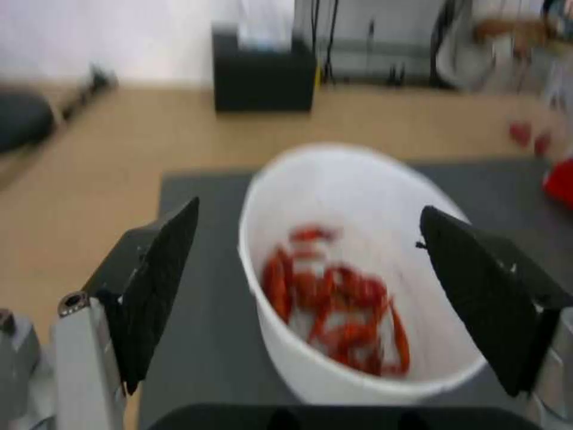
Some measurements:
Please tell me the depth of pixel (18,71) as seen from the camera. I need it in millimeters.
Roughly 556 millimeters from the viewpoint.
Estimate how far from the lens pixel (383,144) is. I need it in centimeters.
About 53.6 centimeters.
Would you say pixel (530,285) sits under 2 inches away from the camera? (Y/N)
N
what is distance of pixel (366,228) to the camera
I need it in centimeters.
Somewhere near 35.5 centimeters.
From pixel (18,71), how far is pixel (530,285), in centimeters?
Best guess: 78.6 centimeters.
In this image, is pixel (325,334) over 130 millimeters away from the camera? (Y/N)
Y
